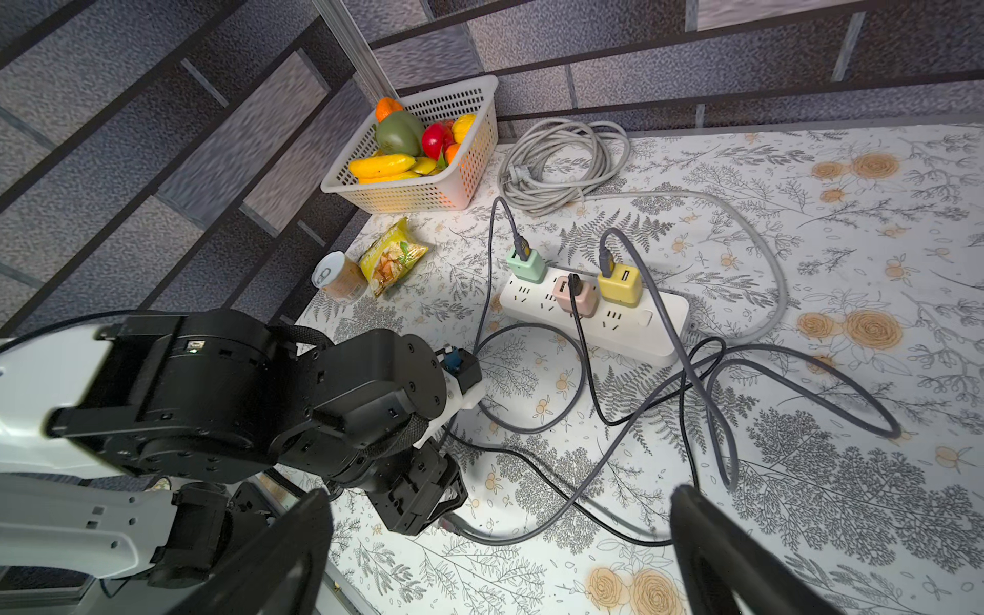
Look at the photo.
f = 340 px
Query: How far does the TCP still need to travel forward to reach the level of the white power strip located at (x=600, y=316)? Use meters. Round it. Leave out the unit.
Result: 0.30
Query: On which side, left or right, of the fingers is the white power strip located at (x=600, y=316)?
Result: right
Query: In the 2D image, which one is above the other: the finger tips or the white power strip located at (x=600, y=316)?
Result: the white power strip located at (x=600, y=316)
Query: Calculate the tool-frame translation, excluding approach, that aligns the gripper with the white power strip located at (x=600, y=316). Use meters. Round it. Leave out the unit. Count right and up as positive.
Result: 0.12, -0.10
